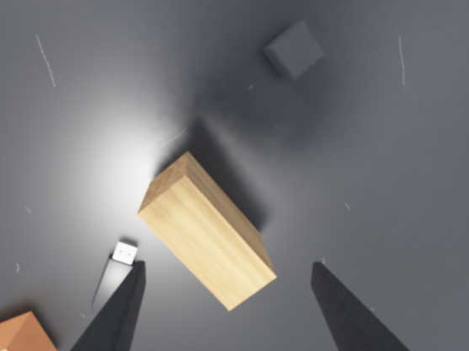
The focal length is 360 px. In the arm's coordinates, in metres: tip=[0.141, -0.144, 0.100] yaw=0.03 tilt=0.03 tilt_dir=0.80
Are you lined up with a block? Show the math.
Block: pixel (206, 231)
Where the gripper would land: (222, 232)
Offset right in the image ~ -0.008 m
Offset up in the image ~ 0.000 m
Image right, in the arm's axes = (cos(yaw), sin(yaw)) = (cos(0.03), sin(0.03)) = (1.000, 0.030)
Image up, in the arm's axes = (-sin(yaw), cos(yaw)) = (-0.030, 1.000)
Move = offset right * image right + offset up * image up = -0.008 * (1.000, 0.030) + 0.000 * (-0.030, 1.000) = (-0.008, 0.000) m
New position = tip + move = (0.141, -0.144) + (-0.008, 0.000) = (0.133, -0.144) m
Length of the move = sqrt((-0.008)**2 + 0.000**2) = 0.008 m
Lined up (within 0.02 m)? 0.008 < 0.02, so yes
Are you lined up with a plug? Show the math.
Plug: pixel (114, 272)
Where the gripper would land: (222, 232)
Offset right in the image ~ -0.063 m
Offset up in the image ~ -0.047 m
Image right, in the arm's axes = (cos(yaw), sin(yaw)) = (cos(0.03), sin(0.03)) = (1.000, 0.030)
Image up, in the arm's axes = (-sin(yaw), cos(yaw)) = (-0.030, 1.000)
Move = offset right * image right + offset up * image up = -0.063 * (1.000, 0.030) + (-0.047) * (-0.030, 1.000) = (-0.062, -0.049) m
New position = tip + move = (0.141, -0.144) + (-0.062, -0.049) = (0.079, -0.193) m
Length of the move = sqrt((-0.062)**2 + (-0.049)**2) = 0.079 m
Lined up (within 0.02 m)? 0.079 >= 0.02, so no
